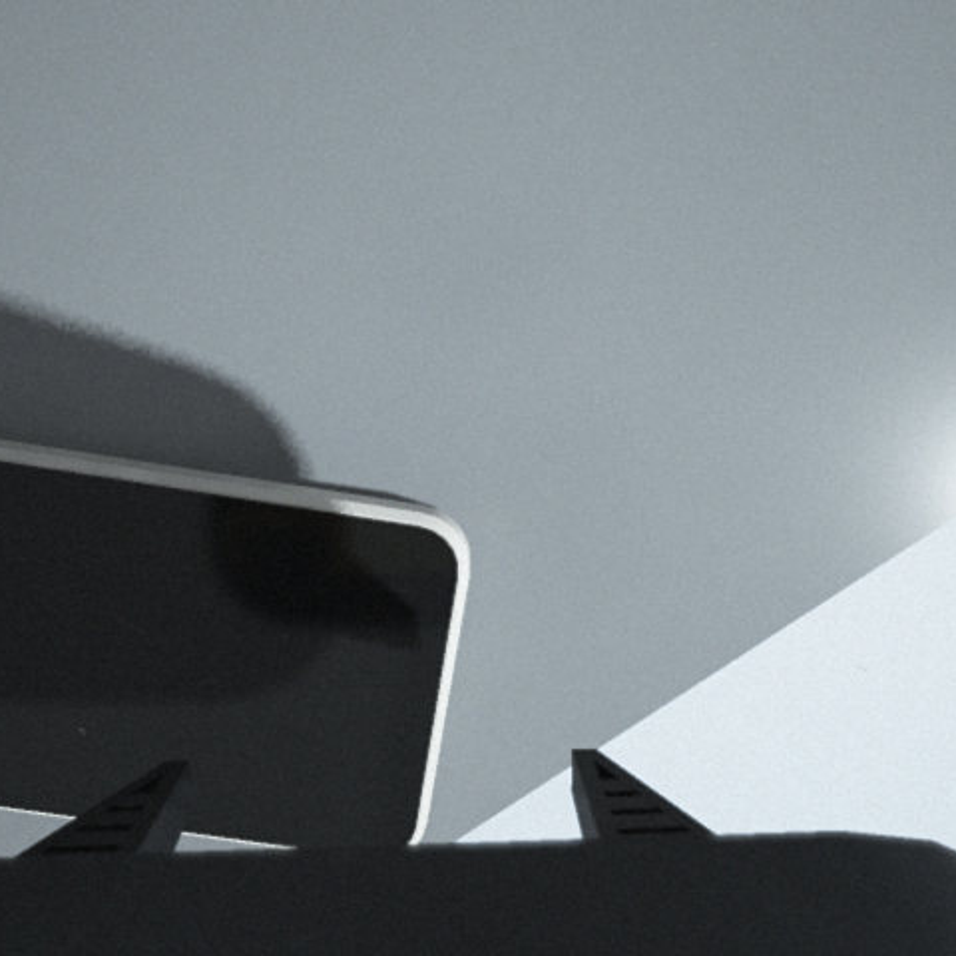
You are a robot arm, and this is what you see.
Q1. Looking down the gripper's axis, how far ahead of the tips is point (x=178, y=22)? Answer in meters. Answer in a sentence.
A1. The axial distance from the jaws to point (x=178, y=22) is 0.041 m.

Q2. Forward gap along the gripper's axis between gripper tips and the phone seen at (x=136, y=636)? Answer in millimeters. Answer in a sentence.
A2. Measured along the approach axis, the fingertips are short of the phone seen at (x=136, y=636) by 33 mm.

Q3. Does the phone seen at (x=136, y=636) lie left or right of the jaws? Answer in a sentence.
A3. In the photo, the phone seen at (x=136, y=636) is found to the left of the gripper.

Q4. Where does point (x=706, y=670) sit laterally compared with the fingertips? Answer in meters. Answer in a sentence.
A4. In the left-right direction, point (x=706, y=670) is displaced from the claw by 0.062 m right.

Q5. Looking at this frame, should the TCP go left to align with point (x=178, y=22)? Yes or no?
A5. yes

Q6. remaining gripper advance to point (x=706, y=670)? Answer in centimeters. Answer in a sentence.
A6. The forward offset of point (x=706, y=670) from the gripper's fingertips along the gripper's axis is 3.7 cm.

